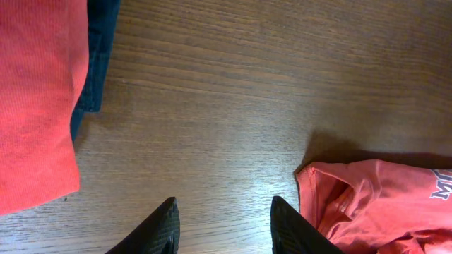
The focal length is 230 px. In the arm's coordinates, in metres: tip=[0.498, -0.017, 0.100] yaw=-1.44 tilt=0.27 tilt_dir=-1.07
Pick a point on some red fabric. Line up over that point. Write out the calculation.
Red fabric: at (43, 24)
Spot straight below the gripper: (193, 122)
Error right in the image ≈ -0.061 m
Error up in the image ≈ 0.071 m
Image right, in the arm's axes = (cos(yaw), sin(yaw)) = (cos(-1.44), sin(-1.44)) = (0.130, -0.991)
Image up, in the arm's axes = (-sin(yaw), cos(yaw)) = (0.991, 0.130)
Move = error right × image right + error up × image up = -0.061 × (0.130, -0.991) + 0.071 × (0.991, 0.130) = (0.062, 0.070) m
Goal = tip + move = (0.498, -0.017) + (0.062, 0.070) = (0.560, 0.053) m
Distance to move = √(0.062² + 0.070²) = 0.094 m
Already lined up (within 0.02 m)? 0.094 ≥ 0.02, so no
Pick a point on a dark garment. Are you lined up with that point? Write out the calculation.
Dark garment: at (104, 13)
Spot straight below the gripper: (193, 122)
Error right in the image ≈ -0.052 m
Error up in the image ≈ 0.079 m
Image right, in the arm's axes = (cos(yaw), sin(yaw)) = (cos(-1.44), sin(-1.44)) = (0.130, -0.991)
Image up, in the arm's axes = (-sin(yaw), cos(yaw)) = (0.991, 0.130)
Move = error right × image right + error up × image up = -0.052 × (0.130, -0.991) + 0.079 × (0.991, 0.130) = (0.072, 0.062) m
Goal = tip + move = (0.498, -0.017) + (0.072, 0.062) = (0.570, 0.045) m
Distance to move = √(0.072² + 0.062²) = 0.095 m
Lined up (within 0.02 m)? 0.095 ≥ 0.02, so no
